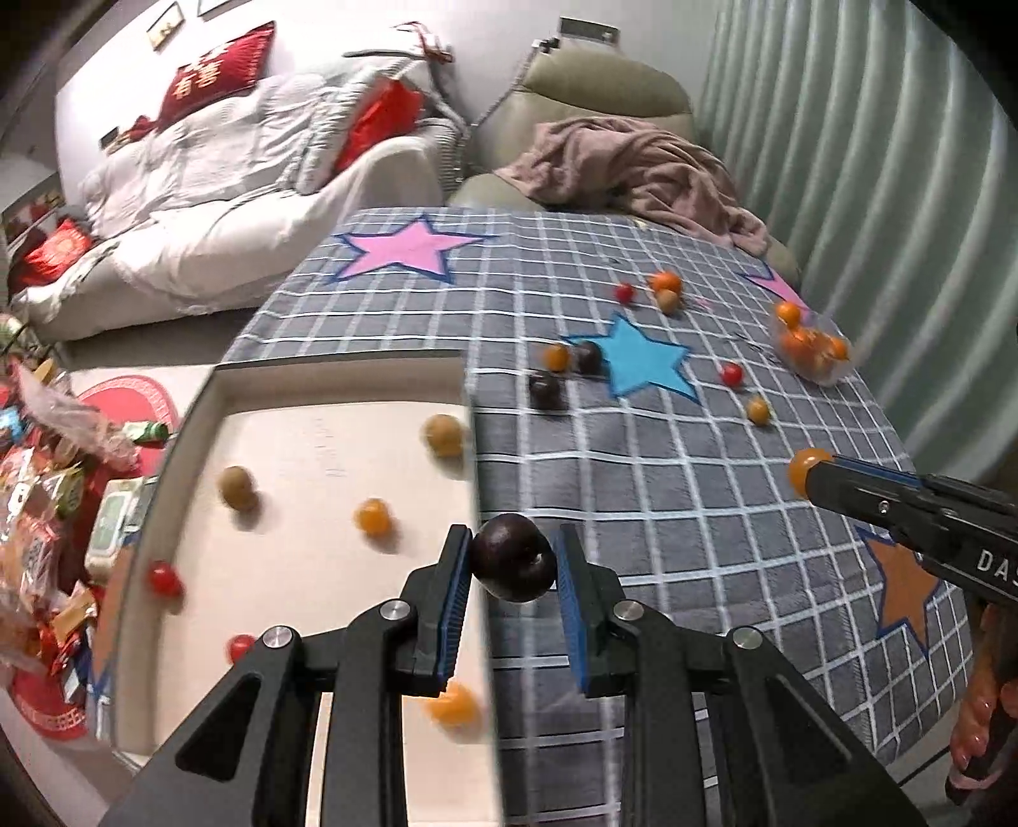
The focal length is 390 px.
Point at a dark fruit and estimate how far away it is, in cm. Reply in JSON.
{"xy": [510, 552], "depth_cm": 10.8}
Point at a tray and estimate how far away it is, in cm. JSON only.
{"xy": [326, 432], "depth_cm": 25.2}
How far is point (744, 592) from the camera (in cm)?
20.2
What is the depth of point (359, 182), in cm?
76.0
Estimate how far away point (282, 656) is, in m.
0.06
